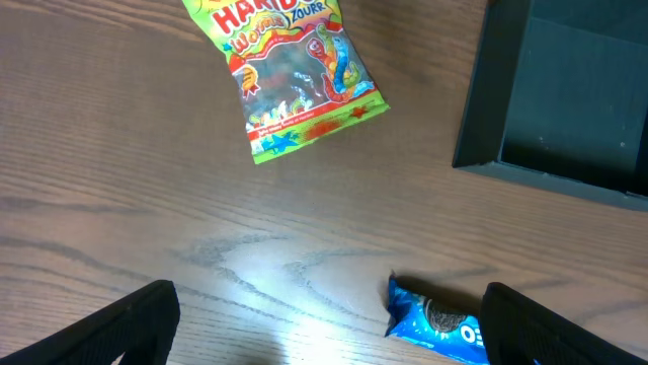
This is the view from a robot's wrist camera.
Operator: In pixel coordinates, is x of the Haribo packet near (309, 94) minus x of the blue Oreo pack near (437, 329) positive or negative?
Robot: Negative.
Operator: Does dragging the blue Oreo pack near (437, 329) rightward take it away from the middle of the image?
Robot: Yes.
